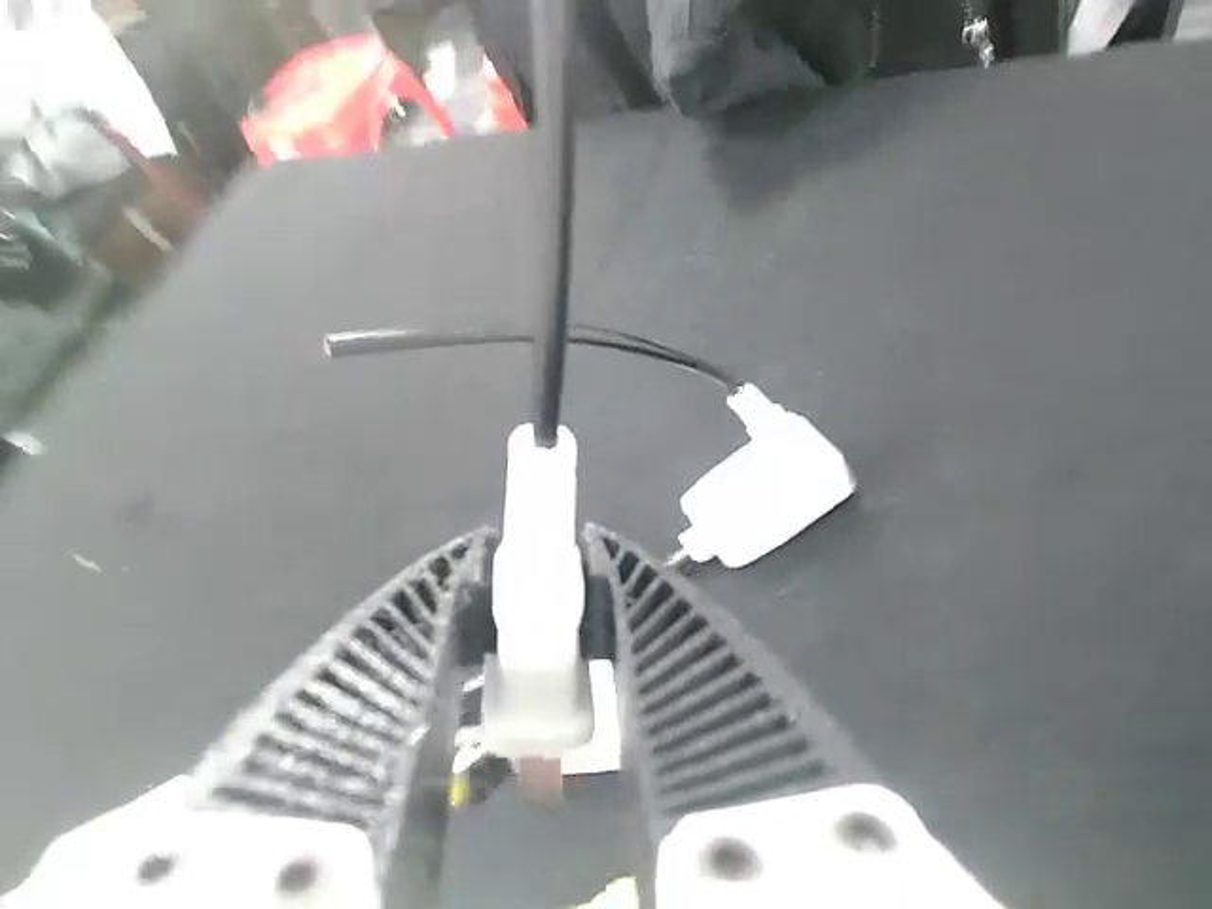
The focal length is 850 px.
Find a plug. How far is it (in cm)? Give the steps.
Pixel: (788, 474)
Opposite edges: (732, 566), (804, 418)
Apparent span = sqrt((804 - 732)^2 + (566 - 418)^2) = 165 px
Real span ≈ 5.6 cm
Distance from the camera = focal length * real span / apparent span = 850 * 5.6 / 165 = 28.8 cm
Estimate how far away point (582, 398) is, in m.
0.373
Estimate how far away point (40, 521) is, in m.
0.578
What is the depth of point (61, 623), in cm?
49.1
